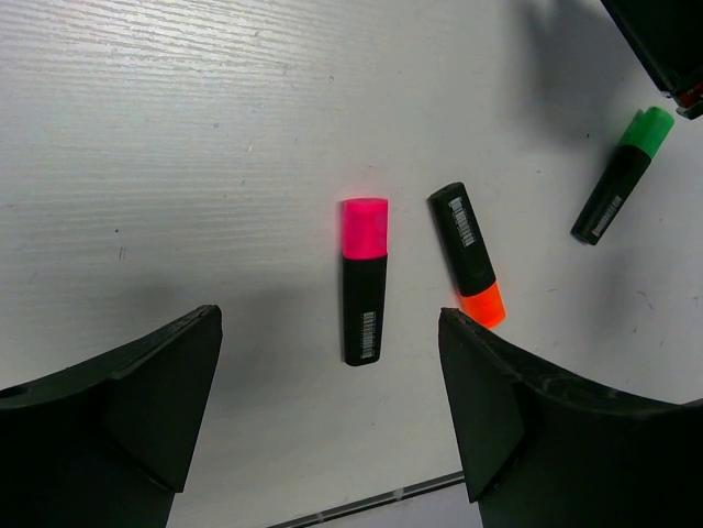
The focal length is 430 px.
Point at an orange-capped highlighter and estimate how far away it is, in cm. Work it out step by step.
Position in the image: (450, 206)
Edge pixels: (448, 263), (486, 251)
Apparent size = sqrt((486 - 448)**2 + (263 - 251)**2) = 40 px
Real size ~ 2.6 cm
Depth = focal length * real size / apparent size = 430 * 2.6 / 40 = 27.9 cm
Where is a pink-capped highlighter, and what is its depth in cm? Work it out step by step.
Position in the image: (365, 215)
Edge pixels: (343, 282), (385, 282)
Apparent size = 385 - 343 = 42 px
Real size ~ 2.5 cm
Depth = focal length * real size / apparent size = 430 * 2.5 / 42 = 25.6 cm
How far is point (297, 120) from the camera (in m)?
0.225
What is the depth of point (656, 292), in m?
0.391
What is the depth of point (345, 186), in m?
0.246
